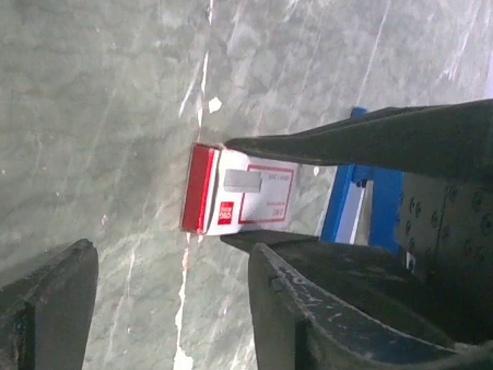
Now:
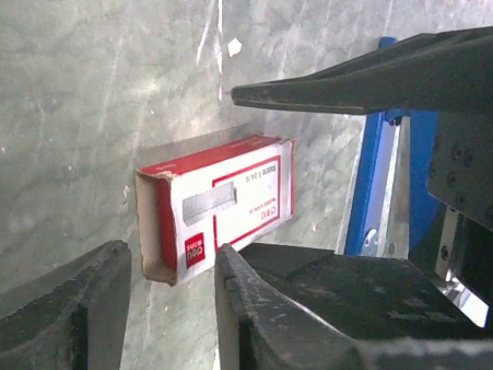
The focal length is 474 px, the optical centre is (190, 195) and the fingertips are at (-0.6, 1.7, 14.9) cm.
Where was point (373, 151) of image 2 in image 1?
[343, 191]
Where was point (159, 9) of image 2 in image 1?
[150, 68]
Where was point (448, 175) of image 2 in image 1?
[406, 223]
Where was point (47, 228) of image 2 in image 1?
[31, 243]
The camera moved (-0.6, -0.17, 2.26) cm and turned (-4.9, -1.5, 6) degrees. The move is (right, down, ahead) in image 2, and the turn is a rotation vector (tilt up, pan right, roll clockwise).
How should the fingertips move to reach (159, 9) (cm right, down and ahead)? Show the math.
Match in image 1: (150, 68)
Lens distortion: small
Without the rotation = (150, 68) rotated by (4.9, 1.5, -6) degrees = (146, 28)
Disparity in y = 28 - 9 = 19 px
Pixels from centre = 28 - 195 = -167 px
Depth = (focal length * move down - pixels from centre * move ahead) / disparity = (474 * (-0.17) - (-167) * 2.26) / 19 = (-80.58 - (-377.42)) / 19 = 296.84 / 19 = 15.6 cm
Right of the camera = (x - centre x) * depth / focal length = (159 - 190) * 15.6 / 474 = -1.0 cm
Down from the camera = (y - centre y) * depth / focal length = (9 - 195) * 15.6 / 474 = -6.1 cm
From the fingertips = (right, down, depth) - fingertips = (-1.0, -6.1, 15.6) - (-0.6, 1.7, 14.9) = (-0.4, -7.8, 0.7) cm
Would the fingertips close on that exact spot? no
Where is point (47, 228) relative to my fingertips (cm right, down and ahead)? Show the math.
Match in image 1: (31, 243)
Lens distortion: small
Without the rotation = (31, 243) rotated by (4.9, 1.5, -6) degrees = (49, 218)
Disparity in y = 218 - 228 = -10 px
Pixels from centre = 218 - 195 = 23 px
Depth = (focal length * move down - pixels from centre * move ahead) / disparity = (474 * (-0.17) - 23 * 2.26) / (-10) = (-80.58 - 51.98) / (-10) = -132.56 / (-10) = 13.3 cm
Right of the camera = (x - centre x) * depth / focal length = (47 - 190) * 13.3 / 474 = -4.0 cm
Down from the camera = (y - centre y) * depth / focal length = (228 - 195) * 13.3 / 474 = 0.9 cm
From the fingertips = (right, down, depth) - fingertips = (-4.0, 0.9, 13.3) - (-0.6, 1.7, 14.9) = (-3.4, -0.8, -1.6) cm
Would the fingertips close on that exact spot? maybe
